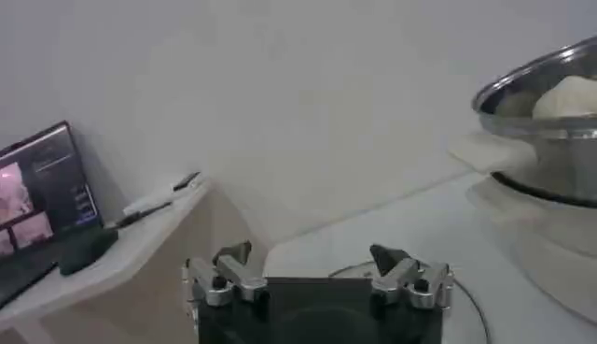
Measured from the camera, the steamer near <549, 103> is 34.8 cm away.
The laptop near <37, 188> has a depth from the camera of 69.4 cm.
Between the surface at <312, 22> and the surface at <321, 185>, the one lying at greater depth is the surface at <321, 185>.
